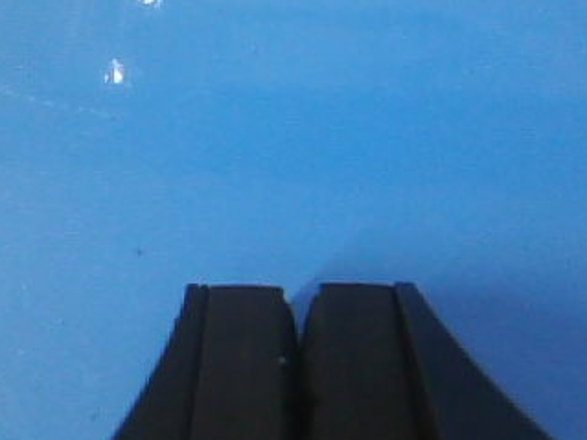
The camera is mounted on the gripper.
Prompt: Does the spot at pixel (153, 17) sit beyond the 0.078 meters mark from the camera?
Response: Yes.

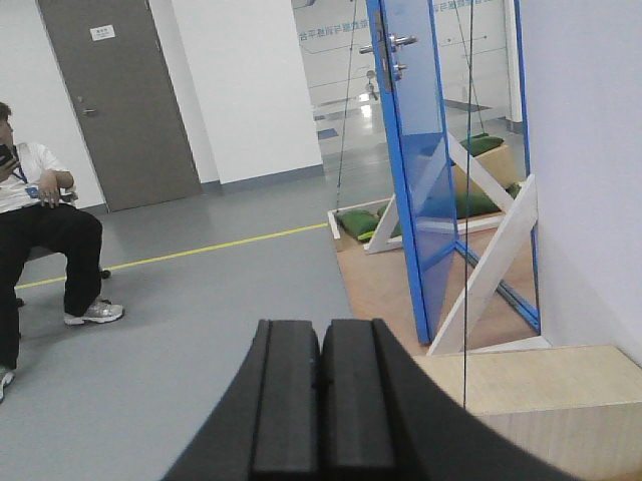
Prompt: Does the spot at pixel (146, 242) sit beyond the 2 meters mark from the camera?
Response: Yes.

